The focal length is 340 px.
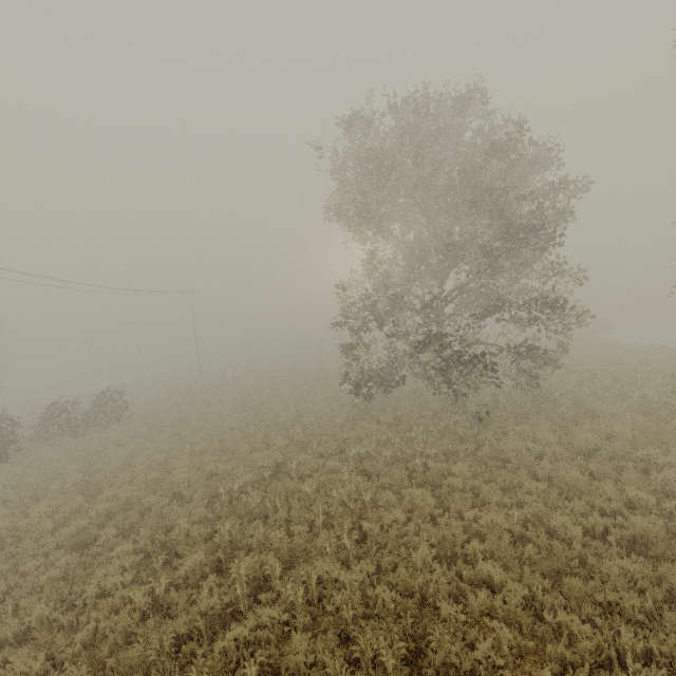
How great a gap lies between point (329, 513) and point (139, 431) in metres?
16.3

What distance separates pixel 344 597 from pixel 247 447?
9798 mm

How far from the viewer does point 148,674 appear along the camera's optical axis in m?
5.41

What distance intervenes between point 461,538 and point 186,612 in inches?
219

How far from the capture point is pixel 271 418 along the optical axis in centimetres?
1998

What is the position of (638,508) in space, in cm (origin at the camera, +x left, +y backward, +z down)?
(-678, -762, 385)

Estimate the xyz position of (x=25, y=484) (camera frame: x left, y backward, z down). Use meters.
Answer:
(13.07, -14.15, 6.12)

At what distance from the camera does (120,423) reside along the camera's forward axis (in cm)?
2411

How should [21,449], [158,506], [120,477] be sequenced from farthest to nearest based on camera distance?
[21,449]
[120,477]
[158,506]

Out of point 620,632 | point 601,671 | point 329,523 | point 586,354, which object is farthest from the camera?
point 586,354

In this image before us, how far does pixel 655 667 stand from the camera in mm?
4266

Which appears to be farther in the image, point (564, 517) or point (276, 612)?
point (564, 517)

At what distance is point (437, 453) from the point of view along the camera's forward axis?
11.6m

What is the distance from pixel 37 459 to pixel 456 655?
2059 cm

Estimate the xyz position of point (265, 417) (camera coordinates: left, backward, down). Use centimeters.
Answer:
(424, -1983, 468)

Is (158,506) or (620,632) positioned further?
(158,506)

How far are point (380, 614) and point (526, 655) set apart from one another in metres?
2.24

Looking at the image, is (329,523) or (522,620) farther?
(329,523)

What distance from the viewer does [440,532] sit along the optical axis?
283 inches

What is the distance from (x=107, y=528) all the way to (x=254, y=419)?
10689 millimetres

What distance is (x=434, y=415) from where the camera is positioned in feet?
50.1

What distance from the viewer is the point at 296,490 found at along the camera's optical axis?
10469mm
